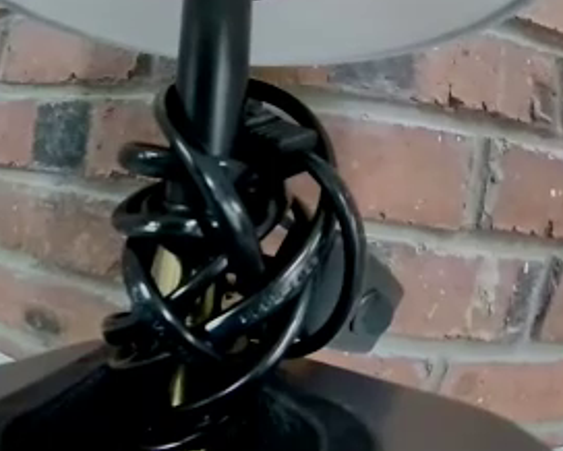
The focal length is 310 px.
What's the distance to the spot at column 96, row 160 from the camera position? Answer: 6.0 in
Which would the camera see as farther away: the spot at column 46, row 294 or the spot at column 226, row 218? Answer: the spot at column 46, row 294
What's the distance from my viewpoint to the spot at column 116, row 257? Answer: 6.3 in
please estimate depth for the spot at column 11, row 118 Answer: 5.6 in
